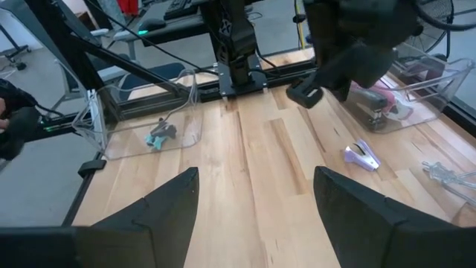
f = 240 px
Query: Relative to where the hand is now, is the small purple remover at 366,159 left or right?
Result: right
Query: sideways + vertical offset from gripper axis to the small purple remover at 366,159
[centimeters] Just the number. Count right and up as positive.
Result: [20.6, -12.3]
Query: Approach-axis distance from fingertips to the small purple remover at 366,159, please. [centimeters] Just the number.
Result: 26.6
